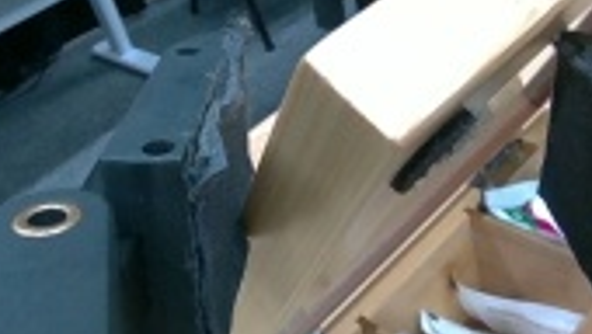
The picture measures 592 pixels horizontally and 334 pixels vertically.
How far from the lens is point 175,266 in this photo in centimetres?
8.2

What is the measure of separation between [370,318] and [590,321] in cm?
7.9

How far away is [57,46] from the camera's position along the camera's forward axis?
7.672ft

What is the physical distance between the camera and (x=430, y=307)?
31.4cm

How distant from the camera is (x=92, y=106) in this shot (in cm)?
205.8

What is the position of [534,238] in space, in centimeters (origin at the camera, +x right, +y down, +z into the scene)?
(9.5, 2.8, 29.6)

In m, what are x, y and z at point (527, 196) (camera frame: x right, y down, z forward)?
(0.102, 0.013, 0.329)

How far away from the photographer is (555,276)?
0.970 ft

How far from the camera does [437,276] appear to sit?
31.2cm

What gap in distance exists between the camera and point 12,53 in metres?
2.246

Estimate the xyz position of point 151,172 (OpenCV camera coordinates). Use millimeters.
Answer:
(-14, 0, 78)

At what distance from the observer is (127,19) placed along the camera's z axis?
243.1 centimetres

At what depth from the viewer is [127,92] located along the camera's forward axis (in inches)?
81.41

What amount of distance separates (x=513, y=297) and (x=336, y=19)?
1.317 m
